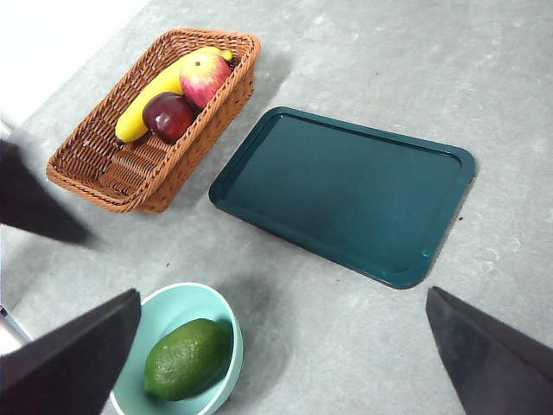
- tcp to the dark tray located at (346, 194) along the approach axis, how far
Measure in centimeters. Round it.
- 29 centimeters
- The red apple: offset from the fingertips, in the hand frame, in centimeters? Round it.
- 10 centimeters to the left, 4 centimeters up and 41 centimeters forward
- how far is the bowl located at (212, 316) off the gripper centerline, left or right, in centimeters? Round it.
- 7 centimeters to the left
- Approach-axis distance from fingertips to the dark purple fruit, please. Measure in centimeters. Round it.
- 39 centimeters
- How far is the bowl in front of your fingers, counting only the gripper's forward direction, in centimeters? Round it.
- 21 centimeters
- Which way is the avocado from the hand, and how far along each of the hand's axes, in centimeters? Round it.
- 8 centimeters to the left, 17 centimeters down and 16 centimeters forward
- Gripper-to-dark purple fruit alignment offset, please. Measure in centimeters. Round it.
- 14 centimeters to the left and 0 centimeters up
